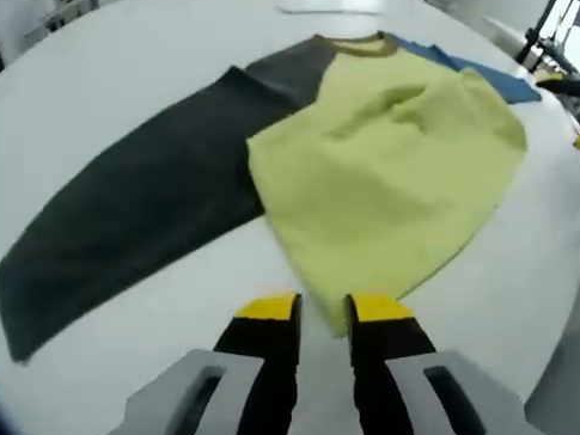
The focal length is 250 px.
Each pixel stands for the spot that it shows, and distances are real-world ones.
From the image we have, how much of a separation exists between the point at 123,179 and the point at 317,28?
33.2 centimetres

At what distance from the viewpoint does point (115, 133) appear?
173mm

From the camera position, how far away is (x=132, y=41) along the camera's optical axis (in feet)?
0.88

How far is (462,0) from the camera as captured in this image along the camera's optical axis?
8.030 feet

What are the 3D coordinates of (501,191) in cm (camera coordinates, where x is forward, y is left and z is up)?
(16.9, -18.9, 1.7)

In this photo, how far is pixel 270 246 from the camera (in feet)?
0.46

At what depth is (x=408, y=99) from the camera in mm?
189

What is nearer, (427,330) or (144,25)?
(427,330)

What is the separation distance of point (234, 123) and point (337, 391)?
18.7 cm

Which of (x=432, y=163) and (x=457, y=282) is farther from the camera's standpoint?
(x=432, y=163)

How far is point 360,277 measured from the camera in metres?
0.13

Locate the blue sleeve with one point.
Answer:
(484,75)

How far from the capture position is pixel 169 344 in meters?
0.11

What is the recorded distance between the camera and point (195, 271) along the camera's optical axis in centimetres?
13.0

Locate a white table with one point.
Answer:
(108, 61)

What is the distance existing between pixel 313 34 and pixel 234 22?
5.03 inches

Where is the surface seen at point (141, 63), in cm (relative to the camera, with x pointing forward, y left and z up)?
(23.0, 19.1, 17.7)

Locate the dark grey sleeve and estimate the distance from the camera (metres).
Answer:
(132, 210), 0.142 metres

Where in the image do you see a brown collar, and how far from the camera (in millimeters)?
[365,47], 272 millimeters

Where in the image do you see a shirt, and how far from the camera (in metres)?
[377, 163], 0.164 metres

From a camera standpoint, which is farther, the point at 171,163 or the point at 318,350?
the point at 171,163

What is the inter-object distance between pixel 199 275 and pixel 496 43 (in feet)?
8.22
